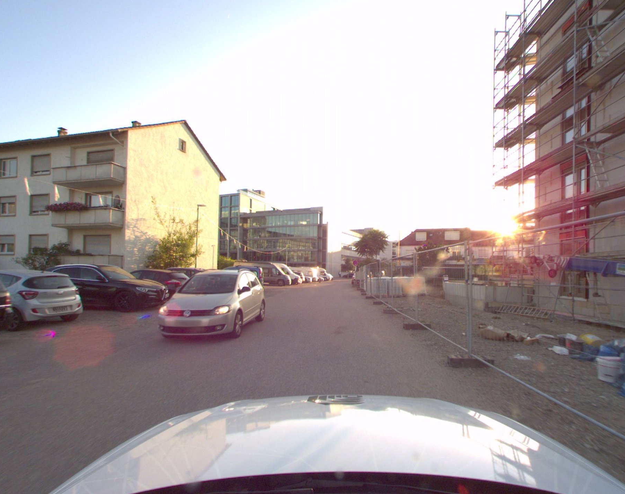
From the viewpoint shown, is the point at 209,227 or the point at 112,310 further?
the point at 209,227

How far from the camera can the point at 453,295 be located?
20.1 meters

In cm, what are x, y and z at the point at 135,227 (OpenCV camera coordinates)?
(-1140, -118, 2264)

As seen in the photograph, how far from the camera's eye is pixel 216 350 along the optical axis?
655 cm

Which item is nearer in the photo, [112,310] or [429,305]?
[112,310]

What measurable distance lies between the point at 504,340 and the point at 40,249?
27034mm

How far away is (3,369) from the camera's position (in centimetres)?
550

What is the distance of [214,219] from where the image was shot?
30618mm

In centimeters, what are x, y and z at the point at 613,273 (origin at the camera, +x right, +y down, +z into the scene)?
(683, 61, 721)

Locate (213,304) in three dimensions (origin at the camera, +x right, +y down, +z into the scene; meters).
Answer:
(-2.21, 1.31, 7.68)

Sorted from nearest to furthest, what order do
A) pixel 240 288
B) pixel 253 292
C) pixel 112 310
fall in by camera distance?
pixel 240 288
pixel 253 292
pixel 112 310

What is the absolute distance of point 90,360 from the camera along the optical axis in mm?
5928

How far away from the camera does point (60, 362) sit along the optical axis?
5788 millimetres

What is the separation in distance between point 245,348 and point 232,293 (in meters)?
1.91

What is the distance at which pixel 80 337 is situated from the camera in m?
7.98

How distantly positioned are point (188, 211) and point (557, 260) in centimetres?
2499

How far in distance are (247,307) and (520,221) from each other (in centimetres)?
1393

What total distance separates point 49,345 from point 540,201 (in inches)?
720

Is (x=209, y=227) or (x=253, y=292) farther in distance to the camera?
(x=209, y=227)

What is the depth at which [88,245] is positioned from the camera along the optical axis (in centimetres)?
2336

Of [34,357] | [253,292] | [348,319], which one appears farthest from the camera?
[348,319]

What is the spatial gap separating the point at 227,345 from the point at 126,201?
18637 mm

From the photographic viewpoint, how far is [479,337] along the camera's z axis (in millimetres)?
7285
